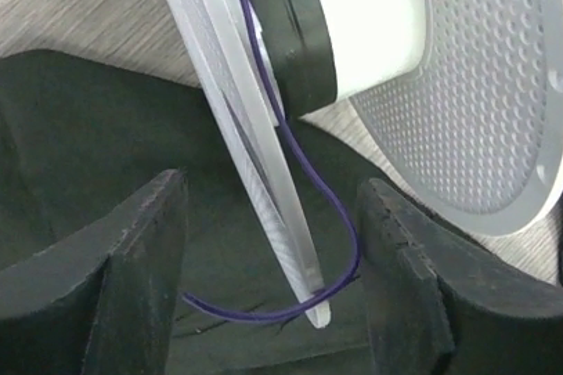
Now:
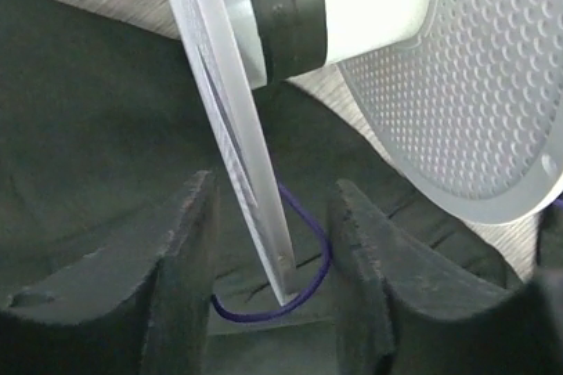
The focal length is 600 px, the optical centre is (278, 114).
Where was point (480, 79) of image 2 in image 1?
[477, 103]
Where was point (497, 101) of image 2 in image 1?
[493, 122]
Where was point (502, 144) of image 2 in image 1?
[503, 160]
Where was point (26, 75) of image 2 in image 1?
[60, 129]
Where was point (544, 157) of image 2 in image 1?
[538, 167]
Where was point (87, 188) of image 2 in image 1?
hidden
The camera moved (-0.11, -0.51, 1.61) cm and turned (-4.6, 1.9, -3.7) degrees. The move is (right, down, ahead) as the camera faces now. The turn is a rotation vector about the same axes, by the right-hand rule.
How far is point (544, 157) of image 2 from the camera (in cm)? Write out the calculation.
In image 1: (538, 167)
Lens distortion: small
Corrected for the turn = (538, 167) rotated by (4.6, -1.9, 3.7) degrees = (511, 134)
Shift in x = 511 - 544 = -33 px
Pixels from centre = 511 - 278 = 233 px
Depth = (focal length × move right - pixels from centre × move ahead) / shift = (600 × (-0.11) - 233 × 1.61) / (-33) = (-66 - 375.13) / (-33) = -441.13 / (-33) = 13.4 cm
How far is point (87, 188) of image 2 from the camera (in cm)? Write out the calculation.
In image 1: hidden, so can't triangulate
Depth by eye ≈ 26.0 cm
